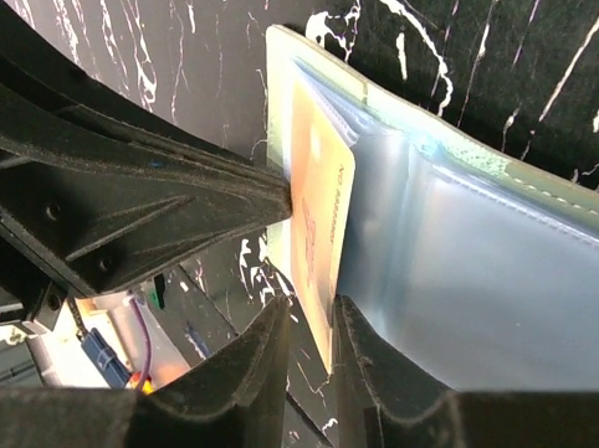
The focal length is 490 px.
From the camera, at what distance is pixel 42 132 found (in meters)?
0.142

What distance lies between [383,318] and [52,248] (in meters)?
0.111

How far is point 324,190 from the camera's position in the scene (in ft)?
0.467

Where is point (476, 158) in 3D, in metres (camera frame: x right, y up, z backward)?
(0.040, 0.015, -0.110)

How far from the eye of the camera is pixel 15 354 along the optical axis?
2624 millimetres

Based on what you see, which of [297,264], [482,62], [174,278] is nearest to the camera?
[482,62]

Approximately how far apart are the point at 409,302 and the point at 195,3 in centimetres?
15.2

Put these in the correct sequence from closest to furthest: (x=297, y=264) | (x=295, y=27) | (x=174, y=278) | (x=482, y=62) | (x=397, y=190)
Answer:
(x=482, y=62) < (x=397, y=190) < (x=295, y=27) < (x=297, y=264) < (x=174, y=278)

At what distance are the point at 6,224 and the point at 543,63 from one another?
155mm

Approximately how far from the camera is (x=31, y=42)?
6.19 inches

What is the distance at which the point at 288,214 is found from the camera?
0.592ft

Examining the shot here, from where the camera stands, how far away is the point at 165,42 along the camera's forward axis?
244mm

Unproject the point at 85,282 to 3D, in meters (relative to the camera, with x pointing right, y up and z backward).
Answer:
(-0.077, -0.021, -0.176)

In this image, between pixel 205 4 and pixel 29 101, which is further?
pixel 205 4

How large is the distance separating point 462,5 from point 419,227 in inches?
2.11

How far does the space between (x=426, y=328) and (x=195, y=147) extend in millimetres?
97

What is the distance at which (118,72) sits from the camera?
0.319 metres

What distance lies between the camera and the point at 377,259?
145 millimetres

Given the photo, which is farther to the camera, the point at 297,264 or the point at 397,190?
the point at 297,264

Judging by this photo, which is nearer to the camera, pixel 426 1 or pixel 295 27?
pixel 426 1

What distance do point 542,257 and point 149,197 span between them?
0.408ft

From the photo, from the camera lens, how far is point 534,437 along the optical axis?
31 millimetres

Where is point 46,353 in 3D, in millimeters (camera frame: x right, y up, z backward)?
(-1373, -703, -2645)
